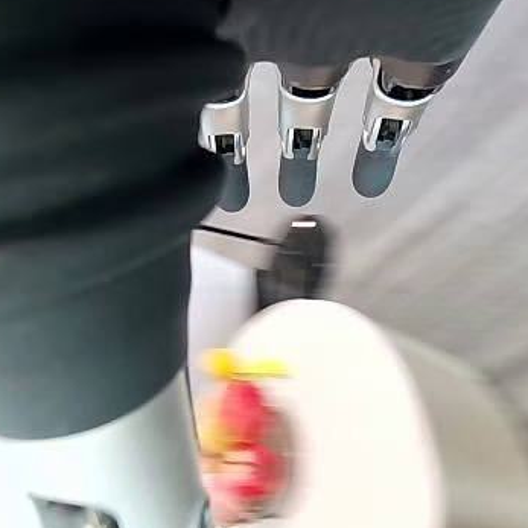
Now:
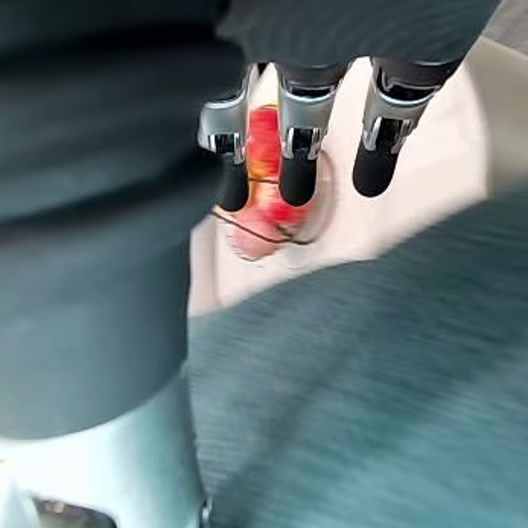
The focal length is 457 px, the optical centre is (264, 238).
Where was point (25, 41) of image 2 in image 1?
on the gripper
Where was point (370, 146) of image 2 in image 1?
on the gripper
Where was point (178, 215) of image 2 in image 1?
on the gripper
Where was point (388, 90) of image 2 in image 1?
on the gripper
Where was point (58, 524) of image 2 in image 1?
on the gripper
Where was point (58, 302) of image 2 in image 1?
on the gripper
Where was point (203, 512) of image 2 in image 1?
on the gripper
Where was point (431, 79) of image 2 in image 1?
on the gripper
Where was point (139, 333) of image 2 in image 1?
on the gripper
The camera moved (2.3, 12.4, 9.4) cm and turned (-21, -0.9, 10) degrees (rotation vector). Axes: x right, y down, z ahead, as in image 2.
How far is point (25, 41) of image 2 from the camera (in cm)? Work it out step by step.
In image 1: it moves with the camera, so can't triangulate
Depth ≈ 4.4 cm
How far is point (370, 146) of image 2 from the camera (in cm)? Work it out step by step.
In image 1: it moves with the camera, so can't triangulate
Depth ≈ 17.0 cm
